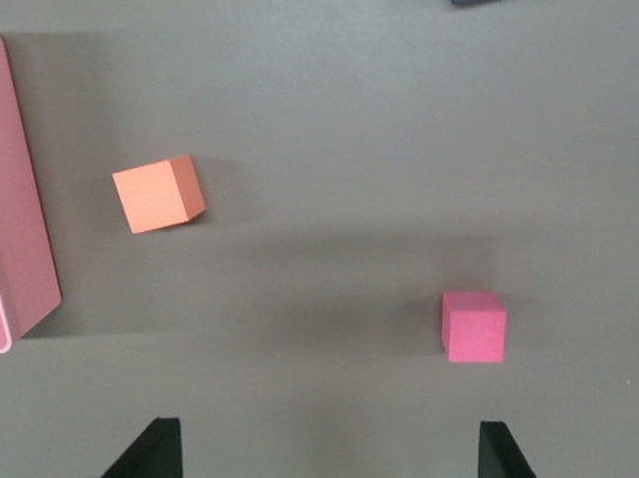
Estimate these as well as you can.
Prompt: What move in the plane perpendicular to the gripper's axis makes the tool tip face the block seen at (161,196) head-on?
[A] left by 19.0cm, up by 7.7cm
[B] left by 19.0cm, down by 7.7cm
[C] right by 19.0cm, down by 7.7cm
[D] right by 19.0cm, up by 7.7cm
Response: A

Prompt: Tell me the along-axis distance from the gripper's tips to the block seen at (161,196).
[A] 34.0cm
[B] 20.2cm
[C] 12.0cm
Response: A

